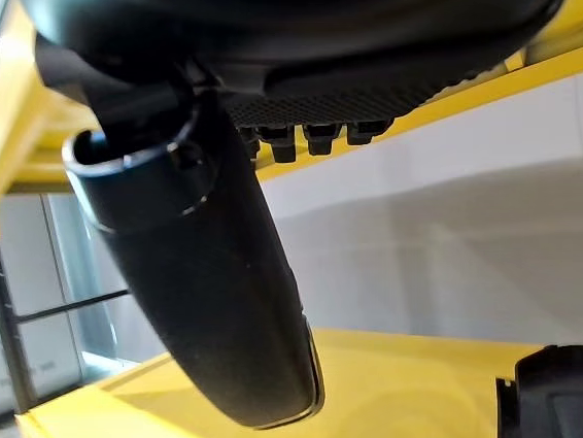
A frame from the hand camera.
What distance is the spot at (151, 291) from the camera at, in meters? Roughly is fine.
The spot at (151, 291) sits about 0.06 m away.
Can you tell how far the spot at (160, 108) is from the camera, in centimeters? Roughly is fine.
That's 5 cm.
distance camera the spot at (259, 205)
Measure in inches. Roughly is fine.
Estimated at 3 in.
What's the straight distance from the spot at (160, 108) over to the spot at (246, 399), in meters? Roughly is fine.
Looks like 0.07 m.
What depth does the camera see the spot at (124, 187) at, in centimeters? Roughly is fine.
5 cm or so.
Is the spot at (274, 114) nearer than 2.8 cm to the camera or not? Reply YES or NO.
NO
